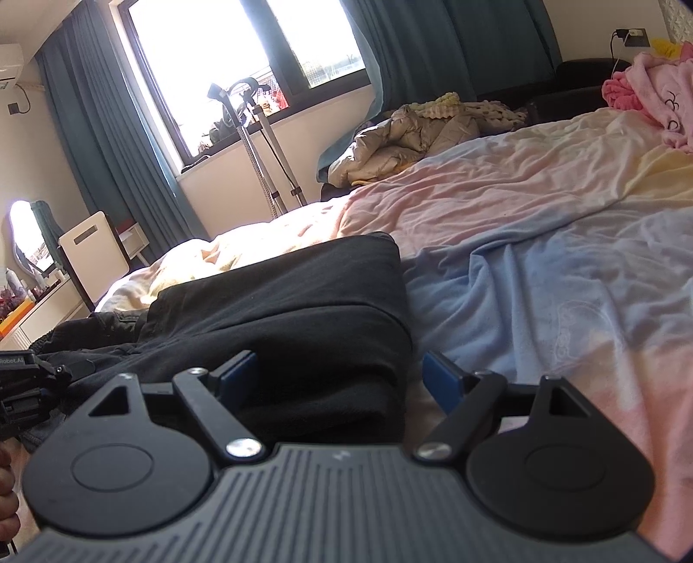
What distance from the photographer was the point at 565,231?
258mm

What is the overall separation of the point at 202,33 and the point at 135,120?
2.220ft

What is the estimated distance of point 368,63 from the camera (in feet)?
4.292

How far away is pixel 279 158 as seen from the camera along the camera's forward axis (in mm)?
1310

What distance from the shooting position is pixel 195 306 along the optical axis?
31.2cm

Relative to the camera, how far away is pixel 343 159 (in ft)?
3.842

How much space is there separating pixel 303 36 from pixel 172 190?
1160 millimetres

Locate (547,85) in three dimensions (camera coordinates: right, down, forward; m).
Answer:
(1.174, -1.090, 1.295)

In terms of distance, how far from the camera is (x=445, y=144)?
1.063 m

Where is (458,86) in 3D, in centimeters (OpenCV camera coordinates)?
(61.0, -98.1, 136.5)

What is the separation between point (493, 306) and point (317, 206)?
0.421 m

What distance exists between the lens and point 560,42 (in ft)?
3.763

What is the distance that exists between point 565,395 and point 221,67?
6.938ft

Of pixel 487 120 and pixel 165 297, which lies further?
pixel 487 120

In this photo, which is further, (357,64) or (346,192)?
(357,64)

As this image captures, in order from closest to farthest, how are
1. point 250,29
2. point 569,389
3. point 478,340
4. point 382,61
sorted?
1. point 569,389
2. point 478,340
3. point 382,61
4. point 250,29

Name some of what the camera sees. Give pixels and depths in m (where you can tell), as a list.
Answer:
- folded black garment (294,312)
- bed (541,242): 0.259 m

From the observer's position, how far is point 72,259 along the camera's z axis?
1.034 metres
